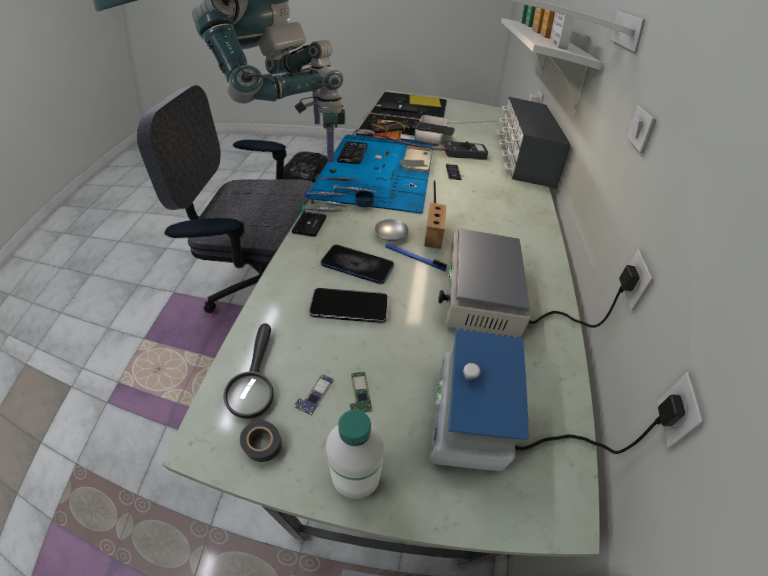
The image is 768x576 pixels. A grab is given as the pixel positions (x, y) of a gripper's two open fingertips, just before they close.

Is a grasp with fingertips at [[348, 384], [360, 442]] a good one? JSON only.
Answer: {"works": false, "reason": "finger_hits_object"}

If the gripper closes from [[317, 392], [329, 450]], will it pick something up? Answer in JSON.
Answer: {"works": false, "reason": "slips"}

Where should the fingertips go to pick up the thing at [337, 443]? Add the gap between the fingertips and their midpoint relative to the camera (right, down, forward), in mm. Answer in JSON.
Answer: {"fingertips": [[322, 430], [385, 428]], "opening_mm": 69, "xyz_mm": [-33, 155, 410]}

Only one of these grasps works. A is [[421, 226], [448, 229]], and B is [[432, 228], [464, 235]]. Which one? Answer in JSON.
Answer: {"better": "A", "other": "finger_hits_object"}

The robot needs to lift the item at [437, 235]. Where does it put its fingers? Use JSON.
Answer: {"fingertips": [[423, 223], [447, 227]]}

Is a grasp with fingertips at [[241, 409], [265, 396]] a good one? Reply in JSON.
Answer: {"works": false, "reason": "too_narrow"}

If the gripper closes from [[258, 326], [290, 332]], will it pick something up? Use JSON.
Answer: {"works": false, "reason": "off_balance"}

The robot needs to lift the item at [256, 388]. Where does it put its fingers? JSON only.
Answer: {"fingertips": [[232, 373], [267, 369]]}

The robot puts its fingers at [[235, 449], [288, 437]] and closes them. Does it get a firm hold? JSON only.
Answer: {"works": true}

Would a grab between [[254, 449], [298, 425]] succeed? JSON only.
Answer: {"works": false, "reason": "finger_hits_object"}

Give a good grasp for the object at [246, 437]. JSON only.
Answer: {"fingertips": [[238, 454], [285, 430]]}

